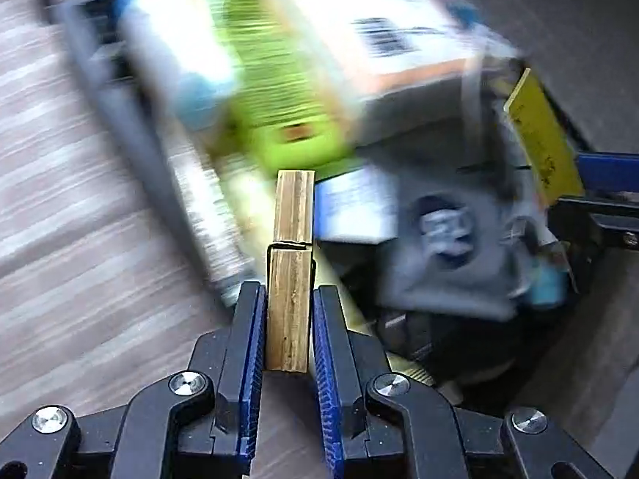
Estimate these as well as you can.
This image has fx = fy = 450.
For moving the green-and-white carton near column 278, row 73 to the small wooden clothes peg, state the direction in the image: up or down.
Down.

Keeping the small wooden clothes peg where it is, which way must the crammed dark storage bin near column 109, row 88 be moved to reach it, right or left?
Right.

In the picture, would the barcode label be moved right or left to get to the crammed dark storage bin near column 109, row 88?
Left.

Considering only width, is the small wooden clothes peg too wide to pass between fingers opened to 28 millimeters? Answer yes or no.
No.

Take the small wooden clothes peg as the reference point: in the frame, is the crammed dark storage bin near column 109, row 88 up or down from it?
Up.

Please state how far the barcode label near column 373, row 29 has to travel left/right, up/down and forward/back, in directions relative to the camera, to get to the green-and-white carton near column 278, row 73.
46 millimeters left; 20 millimeters down; 13 millimeters forward.

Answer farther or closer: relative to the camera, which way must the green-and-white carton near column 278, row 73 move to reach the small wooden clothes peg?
Closer.

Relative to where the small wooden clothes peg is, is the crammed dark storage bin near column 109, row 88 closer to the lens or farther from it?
Farther.

